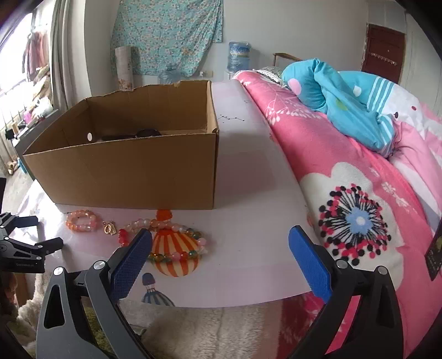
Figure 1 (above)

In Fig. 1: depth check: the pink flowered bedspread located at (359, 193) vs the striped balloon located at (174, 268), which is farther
the pink flowered bedspread
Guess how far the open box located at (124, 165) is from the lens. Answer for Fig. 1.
0.163 metres
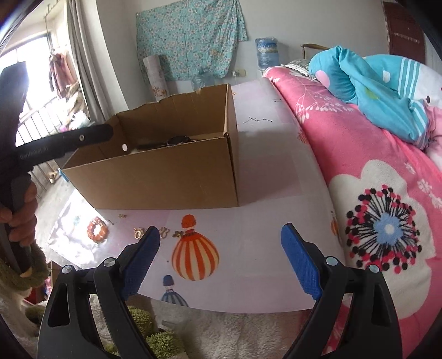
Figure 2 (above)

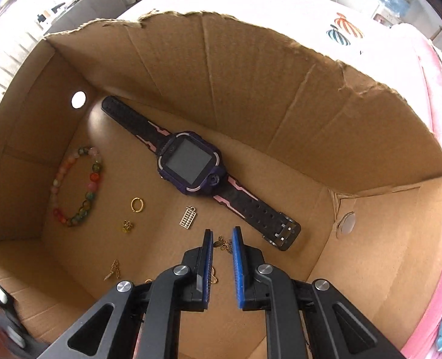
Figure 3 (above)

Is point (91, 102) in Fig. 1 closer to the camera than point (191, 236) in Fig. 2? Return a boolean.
false
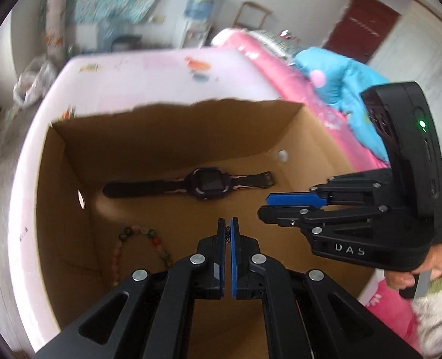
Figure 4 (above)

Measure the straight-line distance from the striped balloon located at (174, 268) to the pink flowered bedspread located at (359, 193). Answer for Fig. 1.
0.280 metres
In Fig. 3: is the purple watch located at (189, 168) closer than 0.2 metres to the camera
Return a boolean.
true
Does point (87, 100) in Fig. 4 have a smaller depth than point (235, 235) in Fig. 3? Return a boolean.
false
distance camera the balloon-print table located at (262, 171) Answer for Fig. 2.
0.267 metres
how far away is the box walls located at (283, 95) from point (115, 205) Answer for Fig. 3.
0.157 metres
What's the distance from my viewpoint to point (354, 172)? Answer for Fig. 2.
0.196 metres
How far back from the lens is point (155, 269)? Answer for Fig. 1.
0.159 metres
